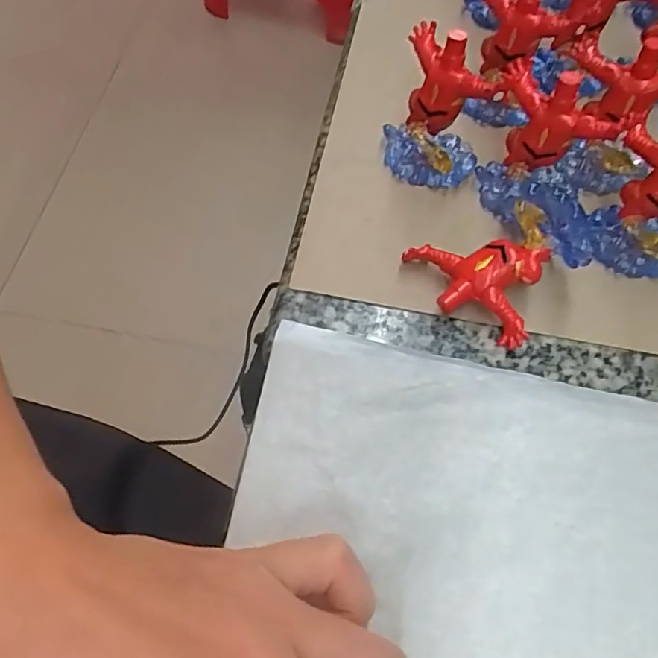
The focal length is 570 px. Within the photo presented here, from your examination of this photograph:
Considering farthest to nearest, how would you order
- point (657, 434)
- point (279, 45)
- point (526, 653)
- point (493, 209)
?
point (279, 45)
point (493, 209)
point (657, 434)
point (526, 653)

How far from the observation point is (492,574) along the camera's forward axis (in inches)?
6.45

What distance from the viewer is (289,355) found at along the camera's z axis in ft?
0.623

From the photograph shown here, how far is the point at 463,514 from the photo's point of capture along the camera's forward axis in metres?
0.171

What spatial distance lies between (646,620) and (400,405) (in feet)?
0.301

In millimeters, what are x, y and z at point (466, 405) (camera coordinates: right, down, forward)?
(44, 25, 185)

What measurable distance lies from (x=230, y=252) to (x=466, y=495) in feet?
4.764

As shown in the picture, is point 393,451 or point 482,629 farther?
point 393,451

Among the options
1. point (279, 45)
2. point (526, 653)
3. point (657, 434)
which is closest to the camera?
point (526, 653)

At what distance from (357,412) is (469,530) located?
49 millimetres

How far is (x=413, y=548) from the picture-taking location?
0.166 meters

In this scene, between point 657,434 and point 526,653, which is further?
point 657,434

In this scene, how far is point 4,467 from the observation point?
15.1 cm

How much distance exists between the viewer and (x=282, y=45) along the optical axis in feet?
4.766

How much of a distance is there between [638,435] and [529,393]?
35 mm

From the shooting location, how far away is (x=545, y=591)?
163 millimetres

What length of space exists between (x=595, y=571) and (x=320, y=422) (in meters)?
0.092

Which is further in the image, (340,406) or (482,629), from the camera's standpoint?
(340,406)

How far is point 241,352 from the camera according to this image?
967mm

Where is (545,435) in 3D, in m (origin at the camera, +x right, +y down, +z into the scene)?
(0.068, 0.034, 0.180)

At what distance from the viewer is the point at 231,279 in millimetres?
1624

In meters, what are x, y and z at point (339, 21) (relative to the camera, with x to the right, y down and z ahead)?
(0.024, -0.712, 1.340)

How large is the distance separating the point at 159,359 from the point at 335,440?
88.2cm
